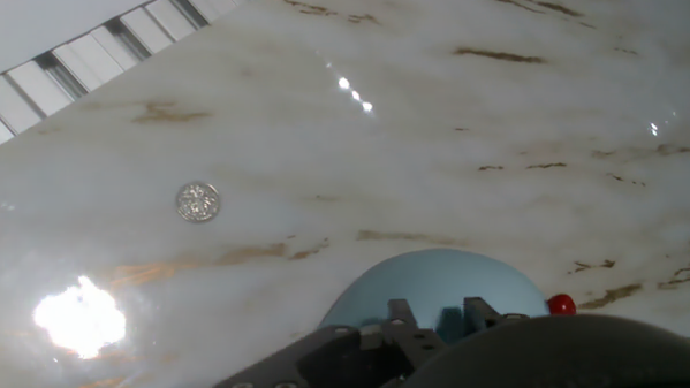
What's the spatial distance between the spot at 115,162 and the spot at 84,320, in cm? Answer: 8.7 cm.
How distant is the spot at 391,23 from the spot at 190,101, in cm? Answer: 16.5 cm.
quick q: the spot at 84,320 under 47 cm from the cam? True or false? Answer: True.
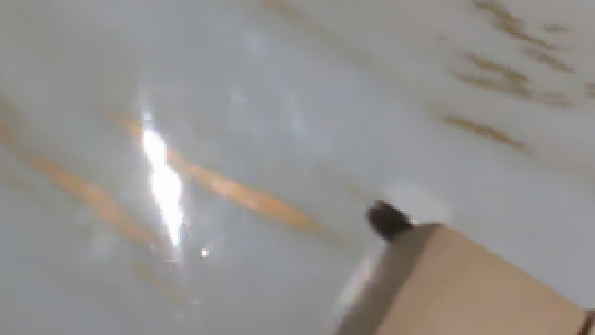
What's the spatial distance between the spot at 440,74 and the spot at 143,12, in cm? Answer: 9.6 cm.
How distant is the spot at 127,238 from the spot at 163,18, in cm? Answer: 7.0 cm.
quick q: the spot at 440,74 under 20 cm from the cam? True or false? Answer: False.
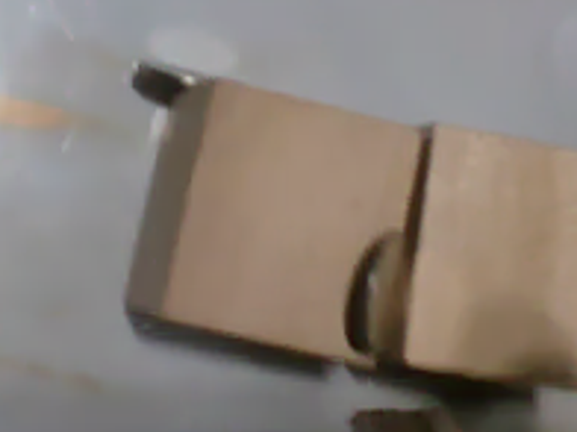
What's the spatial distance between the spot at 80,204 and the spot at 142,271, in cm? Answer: 2.7 cm.
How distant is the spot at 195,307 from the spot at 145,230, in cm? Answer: 4.3 cm.
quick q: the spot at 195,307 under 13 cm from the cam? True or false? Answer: False.
